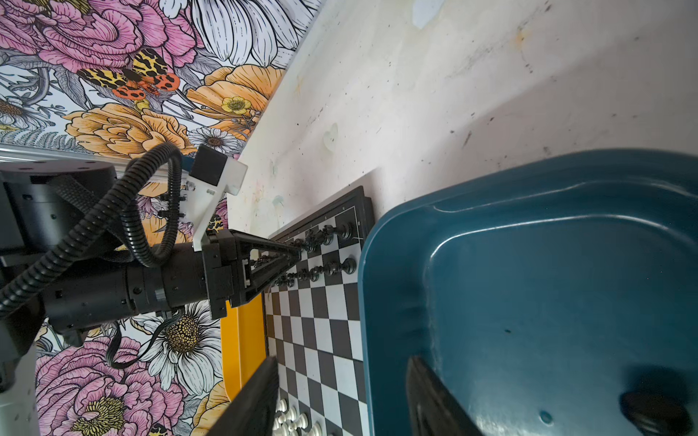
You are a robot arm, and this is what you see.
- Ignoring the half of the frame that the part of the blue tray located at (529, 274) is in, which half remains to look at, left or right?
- left
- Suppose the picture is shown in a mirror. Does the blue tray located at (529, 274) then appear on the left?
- yes
